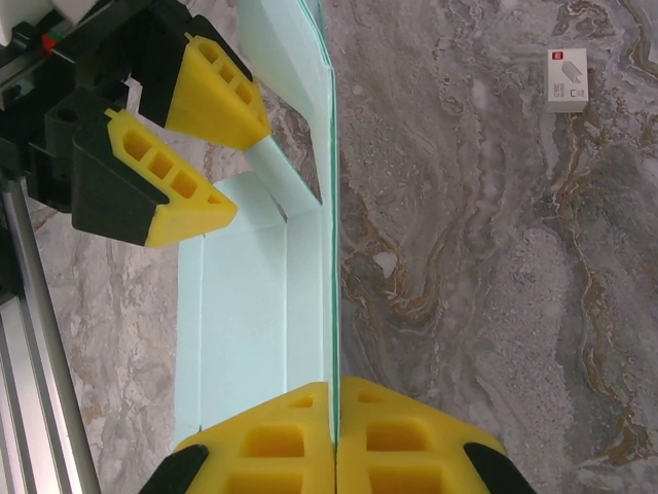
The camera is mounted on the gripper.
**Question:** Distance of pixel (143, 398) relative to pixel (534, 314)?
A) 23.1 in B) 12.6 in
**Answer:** B)

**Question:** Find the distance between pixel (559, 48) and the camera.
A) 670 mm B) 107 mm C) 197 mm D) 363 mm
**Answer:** D)

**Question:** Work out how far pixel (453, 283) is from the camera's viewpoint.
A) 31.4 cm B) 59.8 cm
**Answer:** A)

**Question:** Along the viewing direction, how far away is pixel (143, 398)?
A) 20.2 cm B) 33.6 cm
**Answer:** B)

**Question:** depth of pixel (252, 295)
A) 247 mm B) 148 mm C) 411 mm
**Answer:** A)

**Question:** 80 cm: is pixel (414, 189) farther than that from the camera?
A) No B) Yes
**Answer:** A)

